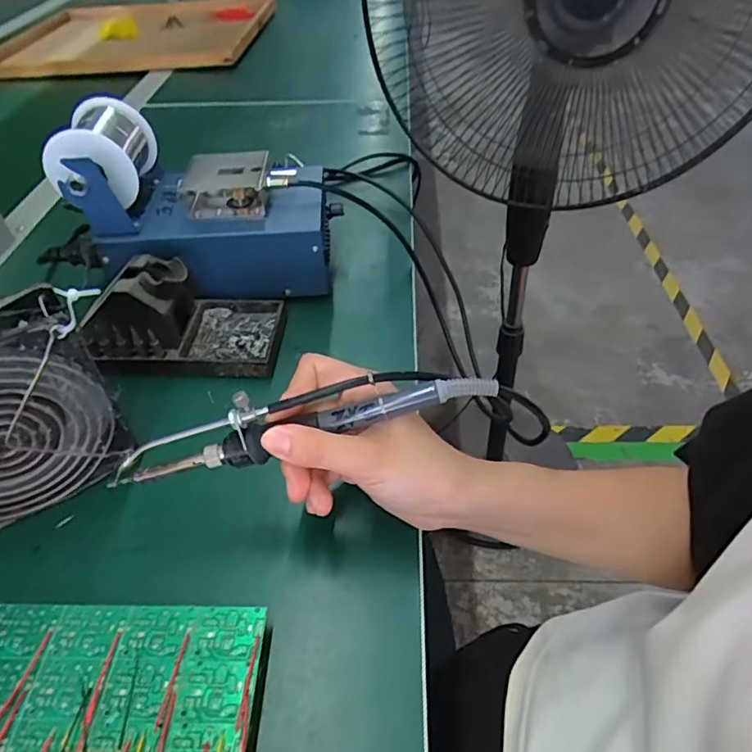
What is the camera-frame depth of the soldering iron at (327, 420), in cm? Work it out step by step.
Edge pixels: (130, 454), (498, 395)
True size across the view ≈ 19.5 cm
Apparent size = √((498 - 130)² + (454 - 395)²) = 373 px
Focal length ≈ 560 px
Distance = focal length × true size / apparent size = 560 × 19.5 / 373 = 29.3 cm
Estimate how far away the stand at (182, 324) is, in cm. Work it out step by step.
Edge pixels: (86, 314), (284, 327)
True size across the view ≈ 15.0 cm
Apparent size = √((284 - 86)² + (327 - 314)²) = 198 px
Distance = focal length × true size / apparent size = 560 × 15.0 / 198 = 42.4 cm
